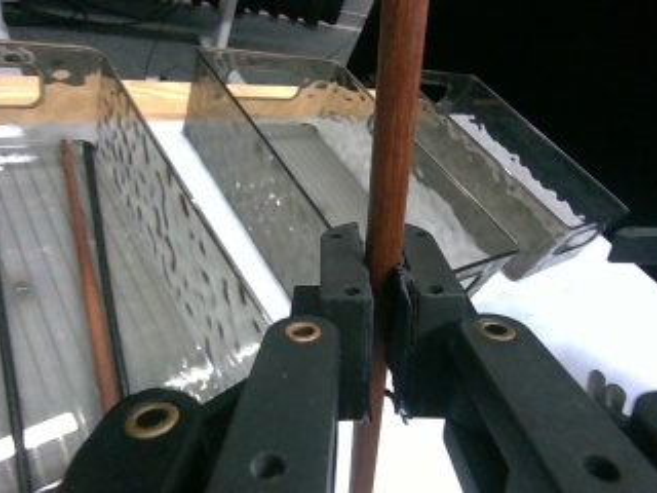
Seen from the camera, the chopstick located at [393, 163] lies at a depth of 8.1 cm.
Out of the spot at [516, 64] and the spot at [308, 261], the one further from the camera is the spot at [516, 64].
Relative to the camera, the spot at [274, 204] sits at a depth of 30.5 cm.
Of the spot at [95, 38] and the bins located at [150, 206], the one sitting further away is the spot at [95, 38].
The camera sees the spot at [612, 434] at a depth of 5.0 cm.
